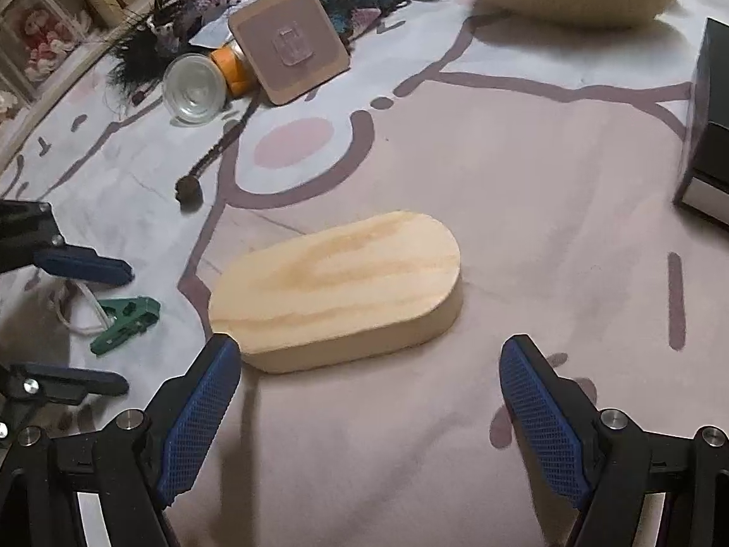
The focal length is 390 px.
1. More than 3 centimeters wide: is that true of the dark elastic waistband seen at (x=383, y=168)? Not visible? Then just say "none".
none
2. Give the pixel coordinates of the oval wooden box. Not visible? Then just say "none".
(x=338, y=288)
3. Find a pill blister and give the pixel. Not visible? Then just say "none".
none
